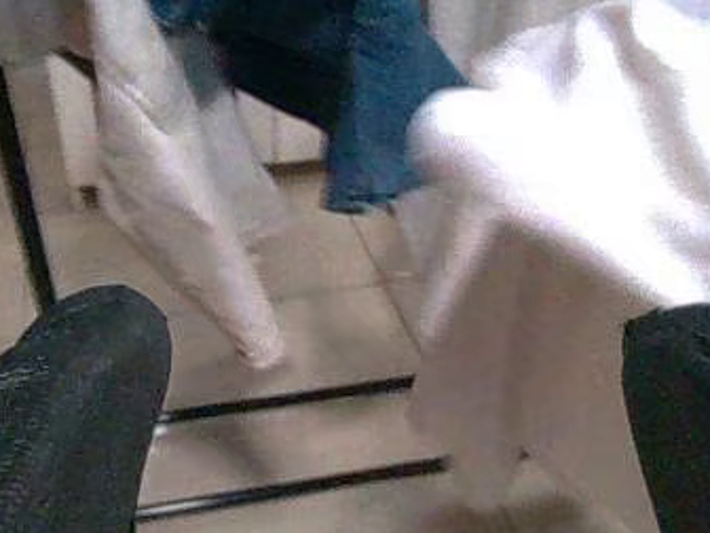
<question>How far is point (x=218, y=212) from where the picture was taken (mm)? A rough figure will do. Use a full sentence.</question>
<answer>The range from the camera to point (x=218, y=212) is 666 millimeters.</answer>
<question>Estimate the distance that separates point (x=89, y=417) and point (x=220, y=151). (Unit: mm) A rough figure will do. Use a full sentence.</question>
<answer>Taking depth into account, point (x=89, y=417) and point (x=220, y=151) are 678 millimeters apart.</answer>
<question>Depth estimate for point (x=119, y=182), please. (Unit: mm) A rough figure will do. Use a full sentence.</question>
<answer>The distance between the camera and point (x=119, y=182) comes out to 643 millimeters.</answer>
